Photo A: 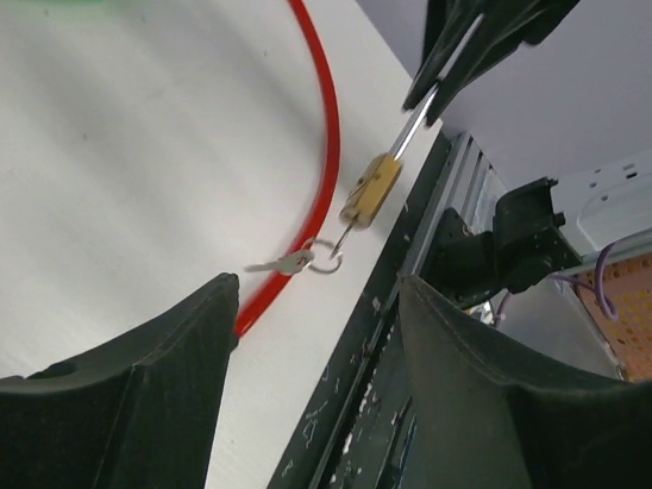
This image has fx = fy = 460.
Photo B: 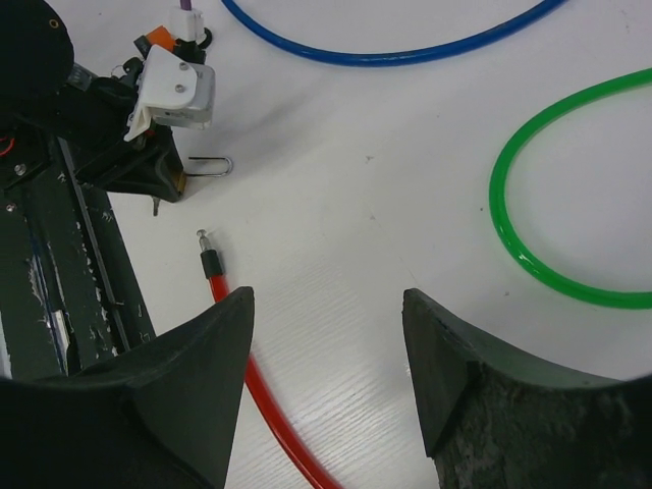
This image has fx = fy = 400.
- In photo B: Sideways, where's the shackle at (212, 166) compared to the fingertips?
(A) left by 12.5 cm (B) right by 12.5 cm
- A
